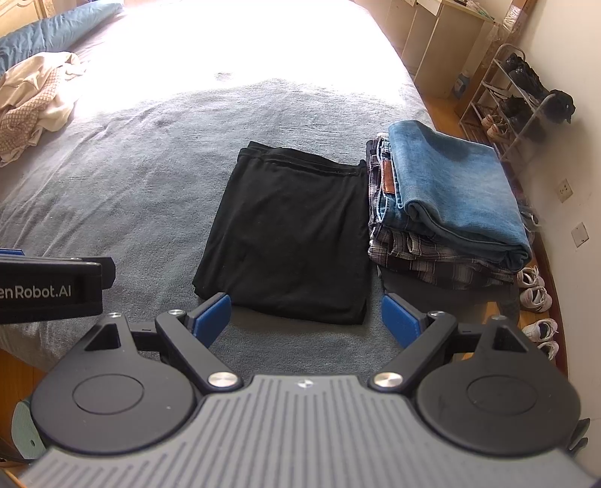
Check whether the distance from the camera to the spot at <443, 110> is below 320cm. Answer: Yes
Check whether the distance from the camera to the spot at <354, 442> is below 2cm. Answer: No
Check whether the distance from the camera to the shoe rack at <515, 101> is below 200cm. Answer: Yes
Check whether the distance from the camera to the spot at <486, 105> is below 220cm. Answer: Yes
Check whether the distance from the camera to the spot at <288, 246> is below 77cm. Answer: Yes
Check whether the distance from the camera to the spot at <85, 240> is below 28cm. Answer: No
